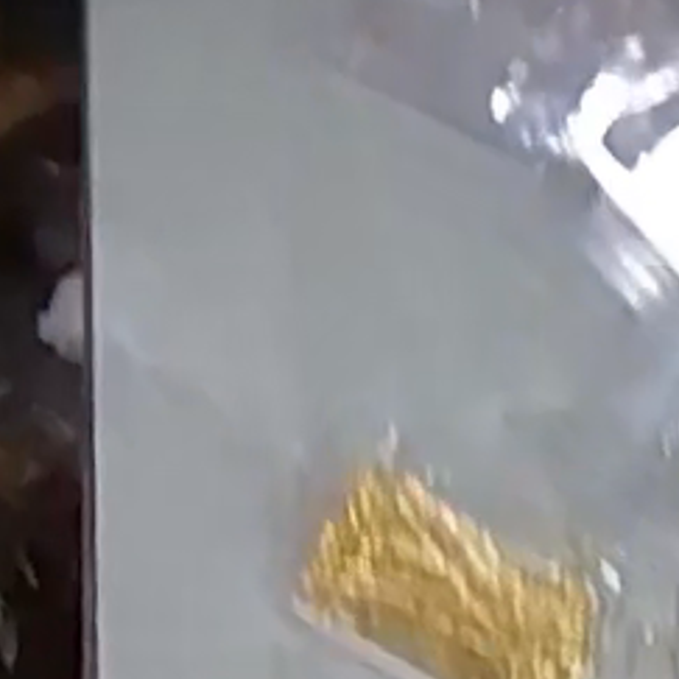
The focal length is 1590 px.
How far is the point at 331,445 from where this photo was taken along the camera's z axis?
0.44m

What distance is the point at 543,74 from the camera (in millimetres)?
487

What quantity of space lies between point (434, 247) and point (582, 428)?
0.07 meters

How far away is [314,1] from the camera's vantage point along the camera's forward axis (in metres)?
0.51

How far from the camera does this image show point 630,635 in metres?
0.41

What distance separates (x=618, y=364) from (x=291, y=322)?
92 mm

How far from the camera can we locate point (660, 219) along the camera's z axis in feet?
1.57

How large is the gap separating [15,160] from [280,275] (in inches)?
14.74

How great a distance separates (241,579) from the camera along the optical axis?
0.41m

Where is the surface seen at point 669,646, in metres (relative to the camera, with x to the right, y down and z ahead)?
(0.084, 0.079, 0.416)

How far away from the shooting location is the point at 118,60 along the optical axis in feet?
1.66

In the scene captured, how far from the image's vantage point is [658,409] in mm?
453

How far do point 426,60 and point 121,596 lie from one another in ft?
0.64

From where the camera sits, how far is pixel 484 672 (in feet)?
1.28

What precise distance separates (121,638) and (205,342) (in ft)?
0.31

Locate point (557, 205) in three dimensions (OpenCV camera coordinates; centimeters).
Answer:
(6.3, -3.9, 48.0)

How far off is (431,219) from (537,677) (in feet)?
0.48

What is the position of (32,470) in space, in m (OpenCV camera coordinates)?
(-0.143, 0.061, 0.729)
